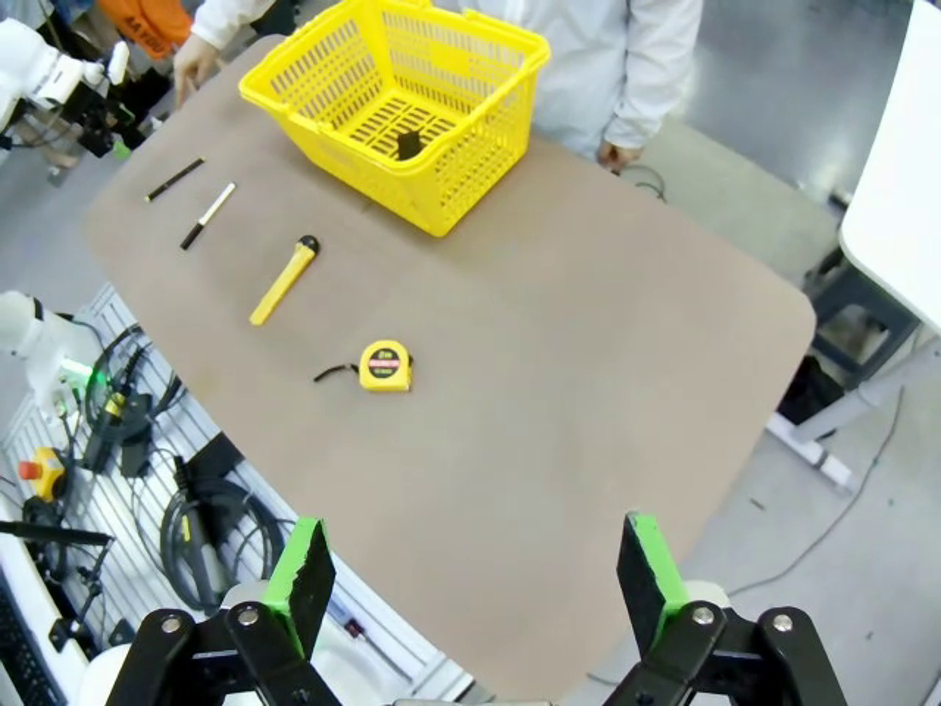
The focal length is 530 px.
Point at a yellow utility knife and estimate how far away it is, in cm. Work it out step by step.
Position in the image: (305, 250)
Opposite edges: (255, 325), (314, 237)
Apparent span = sqrt((314 - 255)^2 + (325 - 237)^2) = 106 px
Real span ≈ 14.5 cm
Depth = focal length * real span / apparent span = 530 * 14.5 / 106 = 72.5 cm
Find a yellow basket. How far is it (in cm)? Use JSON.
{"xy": [374, 72], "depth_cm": 75.4}
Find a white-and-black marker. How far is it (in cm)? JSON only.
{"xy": [227, 191], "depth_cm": 78.1}
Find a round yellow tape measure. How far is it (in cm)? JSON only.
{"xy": [384, 368], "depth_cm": 61.0}
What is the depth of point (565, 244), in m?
0.66
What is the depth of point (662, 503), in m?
0.53
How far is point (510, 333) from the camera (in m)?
0.62
